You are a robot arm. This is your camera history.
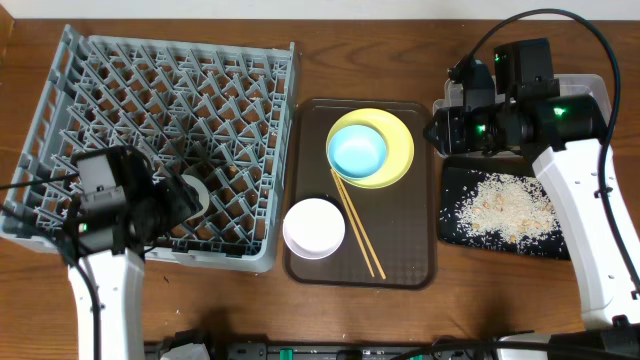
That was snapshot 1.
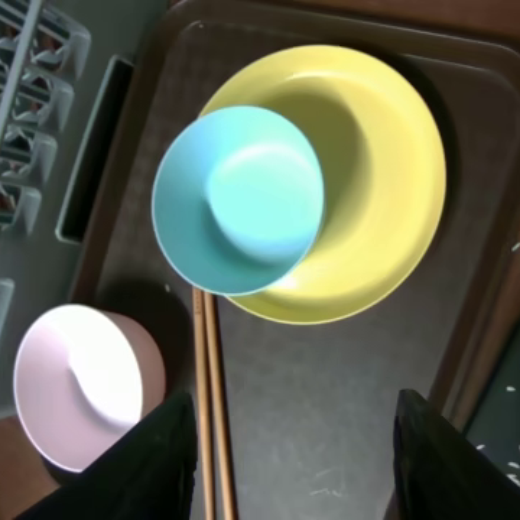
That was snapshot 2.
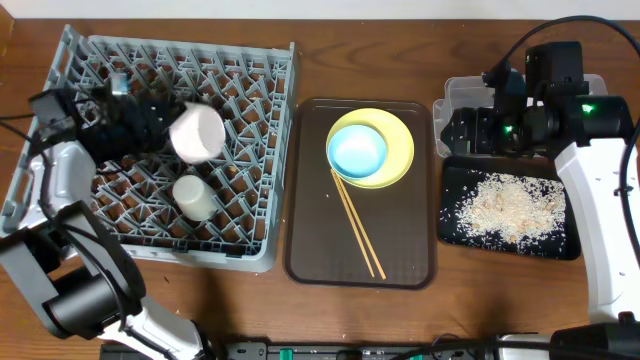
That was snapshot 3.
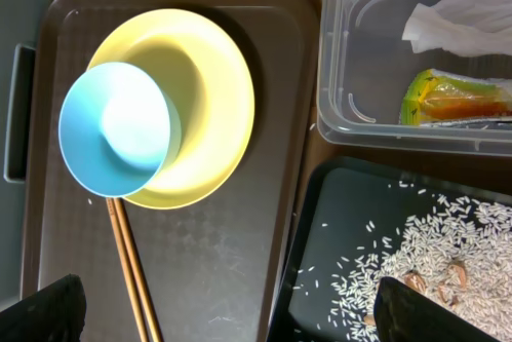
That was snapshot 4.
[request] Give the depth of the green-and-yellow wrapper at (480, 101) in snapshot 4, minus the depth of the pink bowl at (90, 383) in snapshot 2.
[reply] -0.150 meters
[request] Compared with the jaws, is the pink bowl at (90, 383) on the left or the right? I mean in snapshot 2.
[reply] left
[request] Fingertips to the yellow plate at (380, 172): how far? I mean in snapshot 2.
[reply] approx. 0.241 meters
